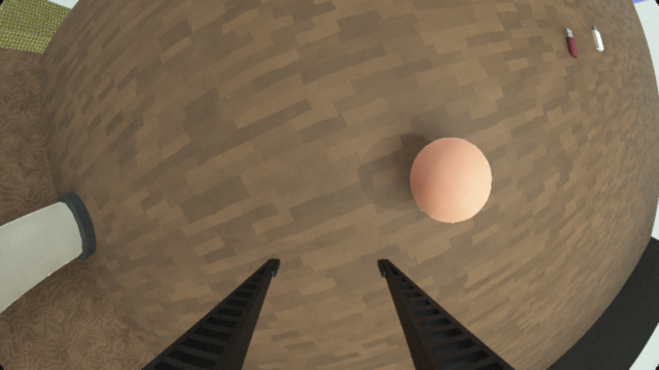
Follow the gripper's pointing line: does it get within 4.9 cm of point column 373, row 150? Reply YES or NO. NO.
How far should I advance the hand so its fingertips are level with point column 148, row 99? 3.2 cm in the pointing direction.
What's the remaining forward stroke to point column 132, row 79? Looks like 3.1 cm.
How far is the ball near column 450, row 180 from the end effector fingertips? 8.9 cm away.
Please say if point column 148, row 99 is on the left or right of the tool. From what I can see, left.
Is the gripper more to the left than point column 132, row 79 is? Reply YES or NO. NO.
